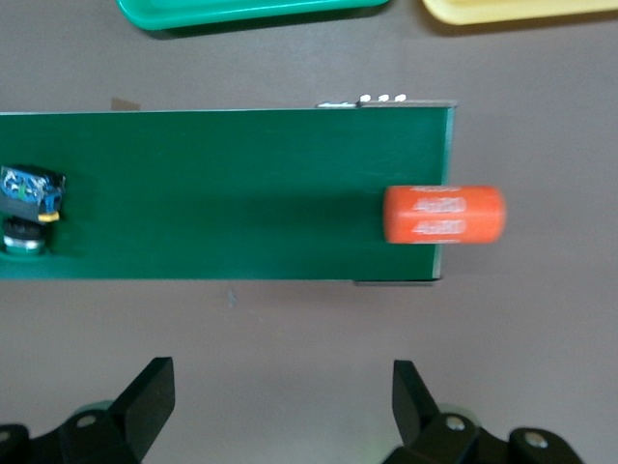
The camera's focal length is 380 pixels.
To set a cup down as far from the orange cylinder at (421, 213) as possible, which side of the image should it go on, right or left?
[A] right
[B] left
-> [B] left
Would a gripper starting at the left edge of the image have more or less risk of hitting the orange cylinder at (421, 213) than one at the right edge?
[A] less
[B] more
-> [A] less
